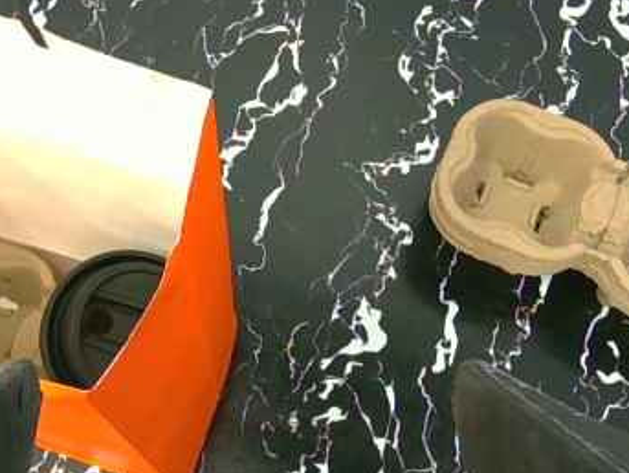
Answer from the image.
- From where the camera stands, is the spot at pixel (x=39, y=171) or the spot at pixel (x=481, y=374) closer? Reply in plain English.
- When the spot at pixel (x=39, y=171) and the spot at pixel (x=481, y=374) are compared by distance to the camera, the closer is the spot at pixel (x=481, y=374).
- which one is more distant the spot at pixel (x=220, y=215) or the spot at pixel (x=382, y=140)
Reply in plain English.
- As for the spot at pixel (x=220, y=215) and the spot at pixel (x=382, y=140), the farther away is the spot at pixel (x=382, y=140).
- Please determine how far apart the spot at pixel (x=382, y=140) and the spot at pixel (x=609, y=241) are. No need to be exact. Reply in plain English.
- As the crow flies, the spot at pixel (x=382, y=140) to the spot at pixel (x=609, y=241) is 18 centimetres.
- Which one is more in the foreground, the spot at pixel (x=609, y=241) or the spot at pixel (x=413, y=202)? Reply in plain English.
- Comparing the spot at pixel (x=609, y=241) with the spot at pixel (x=413, y=202), the nearer to the camera is the spot at pixel (x=609, y=241).
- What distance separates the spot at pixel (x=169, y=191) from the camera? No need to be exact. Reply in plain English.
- The photo places the spot at pixel (x=169, y=191) at a depth of 32 centimetres.
